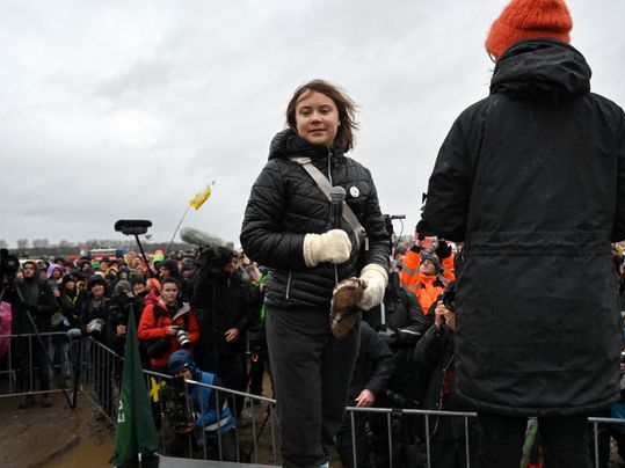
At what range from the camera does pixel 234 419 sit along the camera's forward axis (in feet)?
14.4

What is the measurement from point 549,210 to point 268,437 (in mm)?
5141

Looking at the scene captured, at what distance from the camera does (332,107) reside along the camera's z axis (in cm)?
215

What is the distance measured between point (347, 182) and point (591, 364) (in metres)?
1.17

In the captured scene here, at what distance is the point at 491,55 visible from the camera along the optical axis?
1790 mm

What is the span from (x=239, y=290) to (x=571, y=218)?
15.4 feet

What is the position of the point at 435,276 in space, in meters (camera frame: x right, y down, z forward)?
(1.56, 0.54, 5.96)

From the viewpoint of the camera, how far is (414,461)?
4.00 meters

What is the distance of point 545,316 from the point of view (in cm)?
144

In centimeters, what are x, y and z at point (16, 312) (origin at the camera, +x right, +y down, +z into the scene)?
(-436, 116, 709)

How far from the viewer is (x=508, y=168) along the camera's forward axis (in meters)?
1.52

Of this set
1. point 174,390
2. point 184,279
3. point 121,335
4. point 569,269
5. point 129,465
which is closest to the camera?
point 569,269

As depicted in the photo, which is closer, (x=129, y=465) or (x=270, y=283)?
(x=270, y=283)

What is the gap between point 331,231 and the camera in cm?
189

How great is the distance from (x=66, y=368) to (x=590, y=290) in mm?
8109

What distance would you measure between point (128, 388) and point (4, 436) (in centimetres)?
368

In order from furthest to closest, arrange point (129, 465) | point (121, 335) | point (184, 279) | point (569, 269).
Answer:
1. point (184, 279)
2. point (121, 335)
3. point (129, 465)
4. point (569, 269)

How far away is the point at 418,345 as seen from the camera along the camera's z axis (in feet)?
13.6

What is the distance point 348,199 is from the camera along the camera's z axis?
208cm

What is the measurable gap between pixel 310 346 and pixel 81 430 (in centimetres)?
519

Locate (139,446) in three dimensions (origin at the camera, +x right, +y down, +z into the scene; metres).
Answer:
(-1.19, 1.47, 3.29)

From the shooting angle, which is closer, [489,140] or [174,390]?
[489,140]
